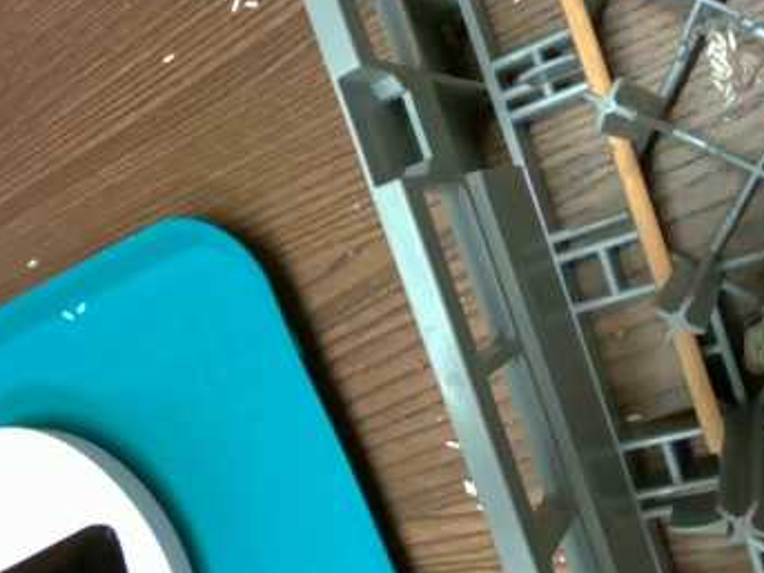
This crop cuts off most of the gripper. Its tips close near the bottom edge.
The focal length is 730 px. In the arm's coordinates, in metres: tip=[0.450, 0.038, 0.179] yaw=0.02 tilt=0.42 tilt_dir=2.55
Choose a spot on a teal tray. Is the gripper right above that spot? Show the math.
Teal tray: pixel (161, 373)
Going straight down, the gripper lands at: (647, 306)
Offset right in the image ~ -0.234 m
Offset up in the image ~ -0.050 m
Image right, in the arm's axes = (cos(yaw), sin(yaw)) = (cos(0.02), sin(0.02)) = (1.000, 0.020)
Image up, in the arm's axes = (-sin(yaw), cos(yaw)) = (-0.020, 1.000)
Move = offset right * image right + offset up * image up = -0.234 * (1.000, 0.020) + (-0.050) * (-0.020, 1.000) = (-0.233, -0.055) m
New position = tip + move = (0.450, 0.038) + (-0.233, -0.055) = (0.217, -0.017) m
Length of the move = sqrt((-0.233)**2 + (-0.055)**2) = 0.239 m
Lined up (within 0.02 m)? 0.239 >= 0.02, so no
